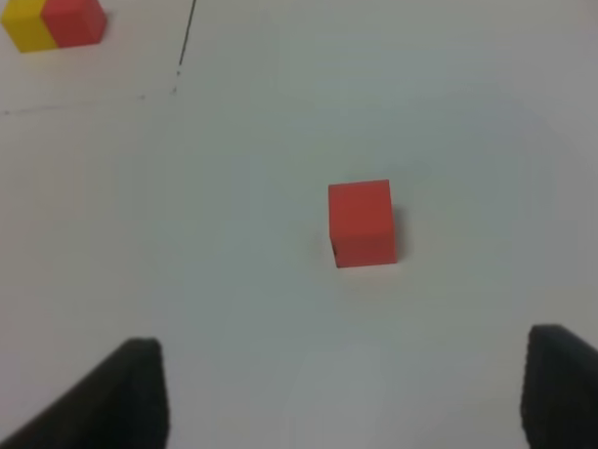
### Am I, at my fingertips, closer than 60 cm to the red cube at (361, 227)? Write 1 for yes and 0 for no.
1

